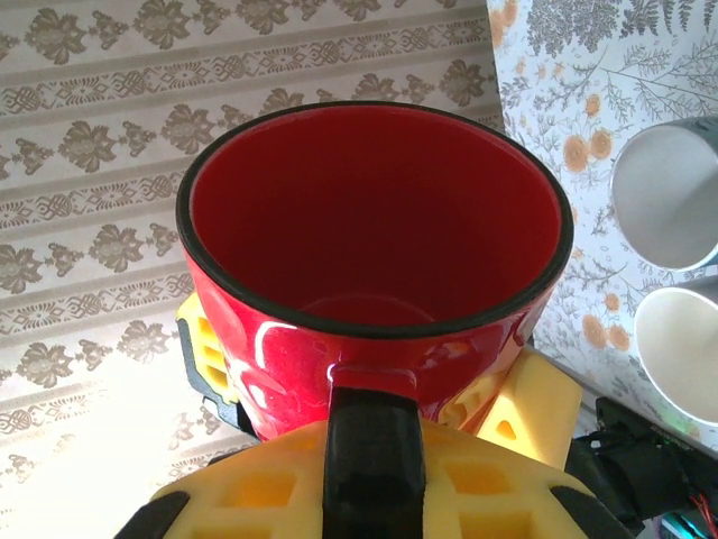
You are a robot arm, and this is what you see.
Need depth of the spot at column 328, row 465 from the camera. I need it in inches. approx. 2.5 inches
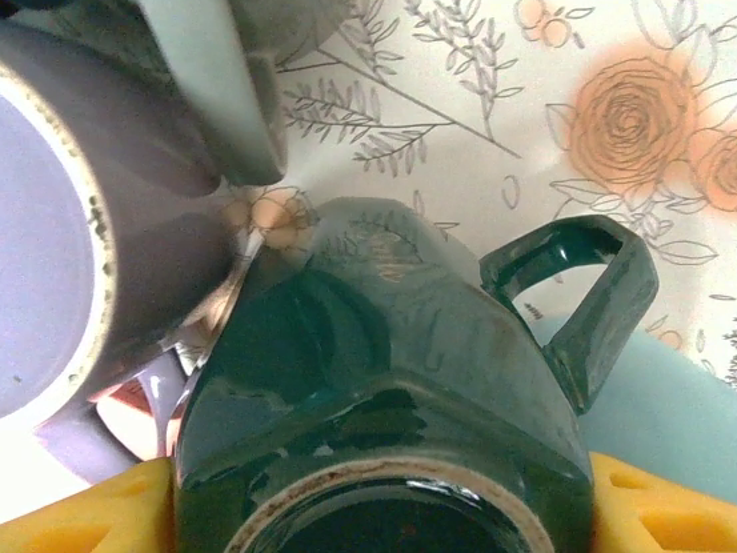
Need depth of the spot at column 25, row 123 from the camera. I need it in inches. approx. 3.2 inches
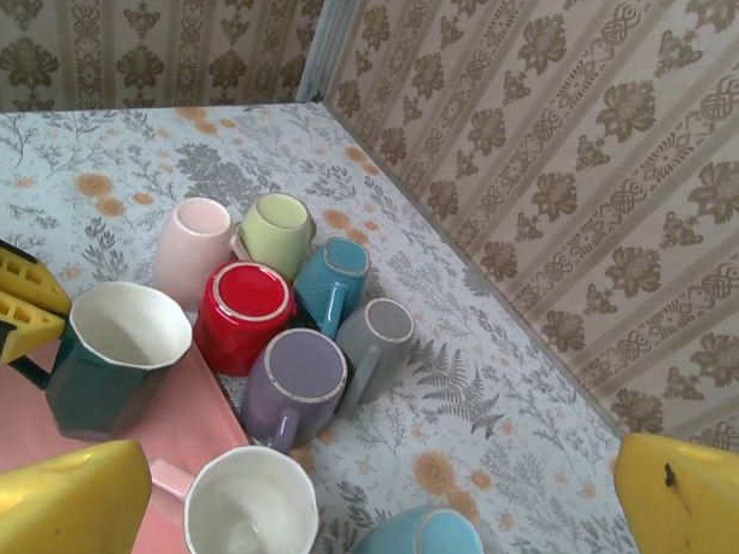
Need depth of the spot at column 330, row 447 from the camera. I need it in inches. approx. 18.0 inches
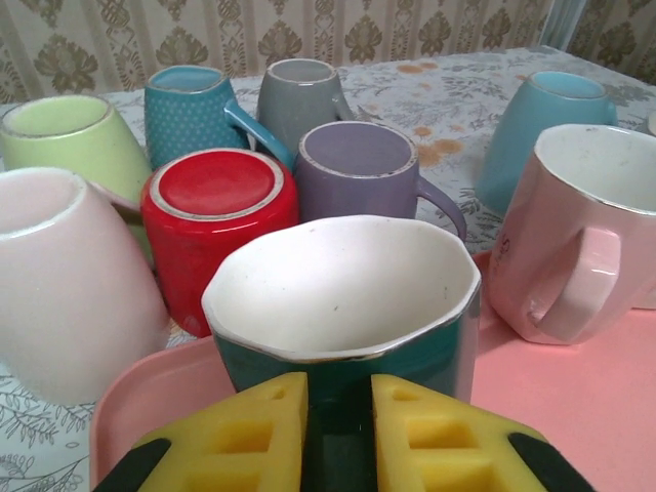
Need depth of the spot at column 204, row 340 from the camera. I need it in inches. approx. 8.8 inches
